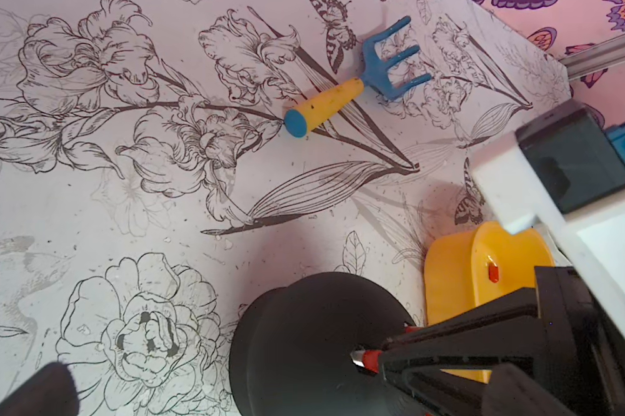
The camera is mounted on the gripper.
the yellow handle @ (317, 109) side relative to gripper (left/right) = Right.
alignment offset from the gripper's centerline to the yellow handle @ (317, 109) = Right by 3.1cm and down by 5.0cm.
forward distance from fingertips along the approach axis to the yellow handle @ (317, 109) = 28.7cm.
